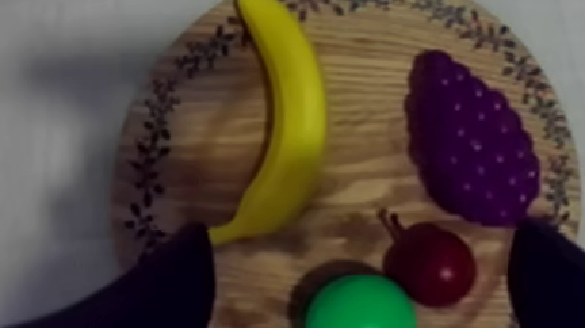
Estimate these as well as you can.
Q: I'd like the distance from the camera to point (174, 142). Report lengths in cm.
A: About 33 cm.
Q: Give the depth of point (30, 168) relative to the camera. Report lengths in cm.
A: About 34 cm.
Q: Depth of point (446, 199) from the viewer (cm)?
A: About 32 cm.
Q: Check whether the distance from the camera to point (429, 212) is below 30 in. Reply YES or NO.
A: YES.
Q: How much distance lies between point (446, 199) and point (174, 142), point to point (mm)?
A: About 178 mm.
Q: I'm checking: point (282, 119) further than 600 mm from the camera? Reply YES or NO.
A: NO.
